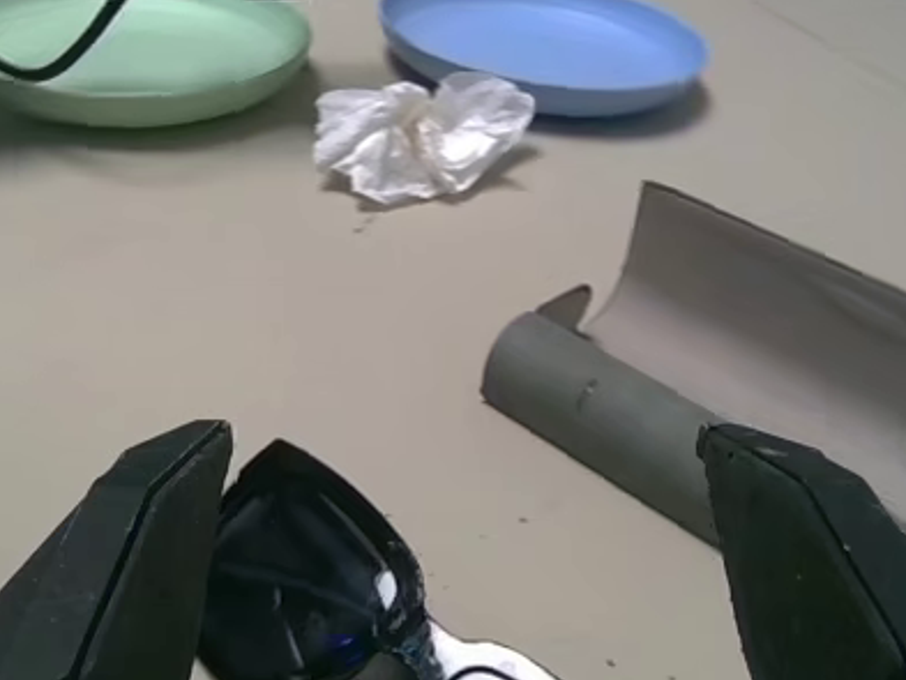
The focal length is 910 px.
> What's the depth of the white tissue in this frame in centimeters? Just the number.
39.2
> Quick one: is the white tissue under 3 cm wide? Write 1 for yes and 0 for no.
0
